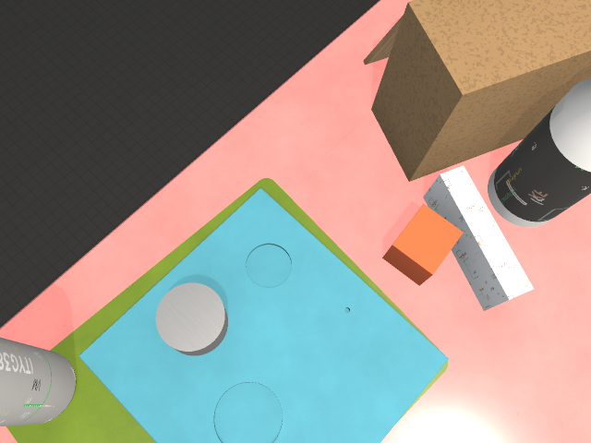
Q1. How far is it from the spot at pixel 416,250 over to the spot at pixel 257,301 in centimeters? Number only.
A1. 13.0

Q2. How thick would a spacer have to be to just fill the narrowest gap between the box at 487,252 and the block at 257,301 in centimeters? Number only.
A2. 5.9

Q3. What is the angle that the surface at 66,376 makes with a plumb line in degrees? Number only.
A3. 0

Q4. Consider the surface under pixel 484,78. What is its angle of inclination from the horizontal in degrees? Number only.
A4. 0

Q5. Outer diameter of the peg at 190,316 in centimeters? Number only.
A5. 4.8

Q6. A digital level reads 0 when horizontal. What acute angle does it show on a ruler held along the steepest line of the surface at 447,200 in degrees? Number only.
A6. 90

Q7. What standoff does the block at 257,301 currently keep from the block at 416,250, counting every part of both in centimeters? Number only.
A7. 3.5

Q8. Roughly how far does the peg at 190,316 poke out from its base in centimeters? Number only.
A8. 3.1

